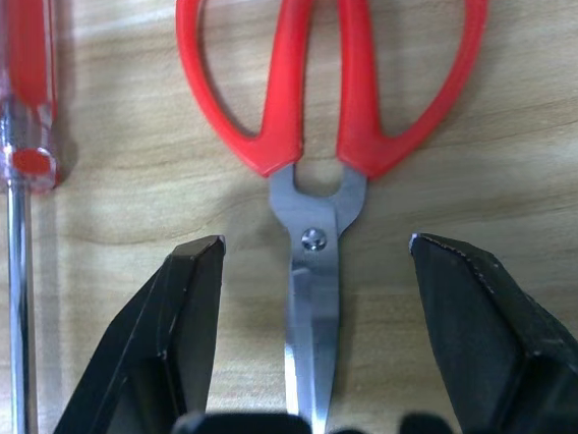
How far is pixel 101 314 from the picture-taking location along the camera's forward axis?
0.398ft

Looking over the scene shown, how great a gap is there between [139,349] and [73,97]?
0.104m

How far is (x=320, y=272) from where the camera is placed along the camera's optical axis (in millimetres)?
108

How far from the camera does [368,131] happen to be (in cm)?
11.1

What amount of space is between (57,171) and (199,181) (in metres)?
0.048

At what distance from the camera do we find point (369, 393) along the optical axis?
105 mm

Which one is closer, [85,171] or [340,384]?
[340,384]

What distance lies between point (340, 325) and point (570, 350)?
5.5cm

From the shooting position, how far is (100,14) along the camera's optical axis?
0.136 meters

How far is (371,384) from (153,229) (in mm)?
77

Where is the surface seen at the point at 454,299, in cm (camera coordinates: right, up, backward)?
(3.4, -1.7, -8.3)

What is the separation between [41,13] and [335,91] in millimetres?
103

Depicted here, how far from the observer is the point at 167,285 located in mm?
75

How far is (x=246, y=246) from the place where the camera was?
0.382ft

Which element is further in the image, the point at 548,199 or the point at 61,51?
the point at 61,51

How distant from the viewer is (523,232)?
0.106 metres

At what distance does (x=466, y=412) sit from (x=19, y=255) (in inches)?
5.04

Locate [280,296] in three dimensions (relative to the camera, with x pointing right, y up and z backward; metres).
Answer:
(-0.002, -0.022, -0.112)

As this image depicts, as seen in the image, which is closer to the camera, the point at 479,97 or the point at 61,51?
the point at 479,97

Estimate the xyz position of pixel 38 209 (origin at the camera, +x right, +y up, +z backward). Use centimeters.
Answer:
(-8.2, 0.2, -12.9)

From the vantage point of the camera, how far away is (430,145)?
0.366 feet
